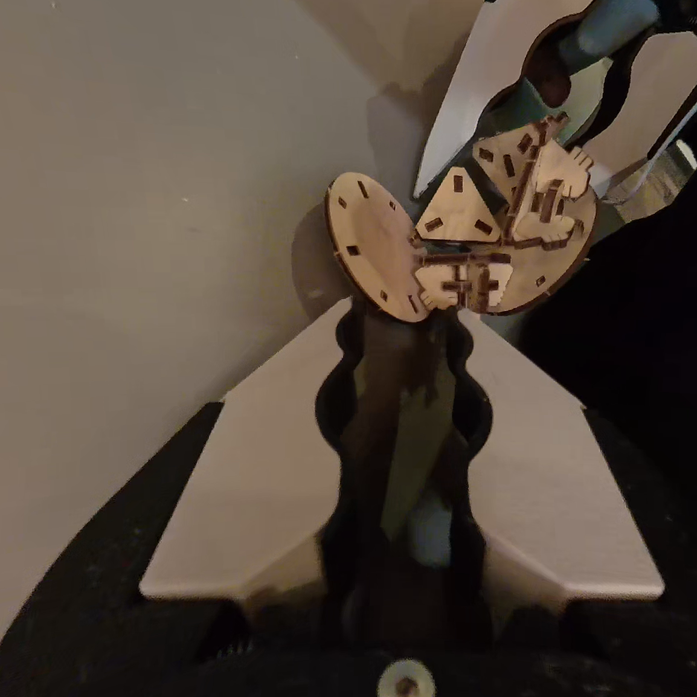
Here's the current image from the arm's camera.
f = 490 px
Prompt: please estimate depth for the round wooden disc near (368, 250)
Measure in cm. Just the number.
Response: 14.9

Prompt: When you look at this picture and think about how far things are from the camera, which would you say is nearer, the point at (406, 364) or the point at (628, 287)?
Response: point at (406, 364)

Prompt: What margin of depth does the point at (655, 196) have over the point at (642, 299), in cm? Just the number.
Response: 78.6

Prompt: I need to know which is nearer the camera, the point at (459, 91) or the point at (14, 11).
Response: point at (14, 11)

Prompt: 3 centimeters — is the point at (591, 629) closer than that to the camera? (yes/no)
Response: No.

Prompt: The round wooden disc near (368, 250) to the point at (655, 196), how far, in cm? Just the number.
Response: 109.9

